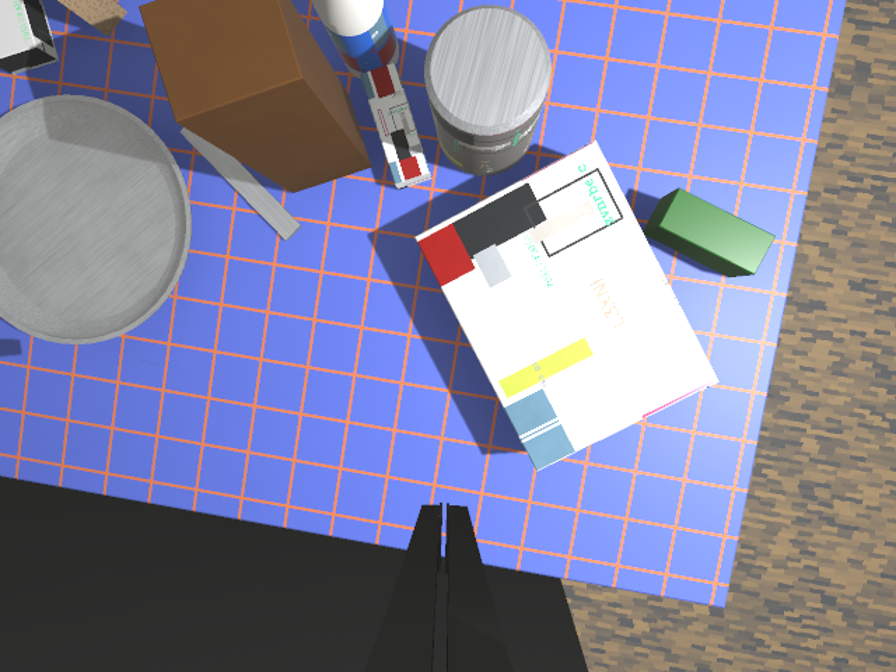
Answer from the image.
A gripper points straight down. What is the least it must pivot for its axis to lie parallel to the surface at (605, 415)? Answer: about 90°
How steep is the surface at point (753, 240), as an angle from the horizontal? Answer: about 0°
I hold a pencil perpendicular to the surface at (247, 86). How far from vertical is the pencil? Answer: about 1°
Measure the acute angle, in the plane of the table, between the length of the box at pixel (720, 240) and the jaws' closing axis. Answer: about 25°
